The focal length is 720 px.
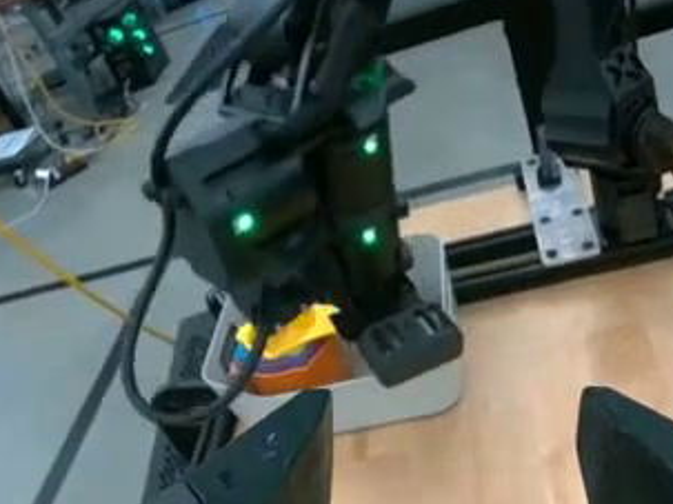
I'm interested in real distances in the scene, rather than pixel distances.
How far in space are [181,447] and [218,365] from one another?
0.101m

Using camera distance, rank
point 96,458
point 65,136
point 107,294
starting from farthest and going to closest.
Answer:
point 65,136, point 107,294, point 96,458

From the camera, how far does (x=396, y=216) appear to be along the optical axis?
1.404 ft

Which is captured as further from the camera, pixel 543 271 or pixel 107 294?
pixel 107 294

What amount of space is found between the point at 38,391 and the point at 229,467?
2.502m

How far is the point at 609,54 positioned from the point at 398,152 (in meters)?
2.253

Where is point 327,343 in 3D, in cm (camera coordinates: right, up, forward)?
(-0.6, -7.3, 57.1)

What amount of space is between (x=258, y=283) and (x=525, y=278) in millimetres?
298

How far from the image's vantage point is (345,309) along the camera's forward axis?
44.4 centimetres

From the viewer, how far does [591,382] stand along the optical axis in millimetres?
505

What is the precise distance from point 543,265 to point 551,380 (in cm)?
11.8

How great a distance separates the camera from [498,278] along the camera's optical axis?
24.21 inches

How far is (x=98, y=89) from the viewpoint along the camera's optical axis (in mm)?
4602

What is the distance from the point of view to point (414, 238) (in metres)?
0.619

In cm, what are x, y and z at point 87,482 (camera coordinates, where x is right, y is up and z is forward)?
(-65.1, -61.0, 190.0)

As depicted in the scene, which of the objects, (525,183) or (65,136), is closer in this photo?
(525,183)

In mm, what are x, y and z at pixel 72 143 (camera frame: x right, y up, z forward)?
(-1467, 598, 4197)

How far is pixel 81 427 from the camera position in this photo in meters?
2.116

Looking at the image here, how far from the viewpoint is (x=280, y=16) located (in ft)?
1.164

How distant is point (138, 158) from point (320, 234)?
11.750 ft

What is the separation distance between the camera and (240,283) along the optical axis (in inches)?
14.75

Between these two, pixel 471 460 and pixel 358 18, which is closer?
pixel 358 18

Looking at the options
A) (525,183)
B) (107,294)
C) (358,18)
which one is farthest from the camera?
(107,294)
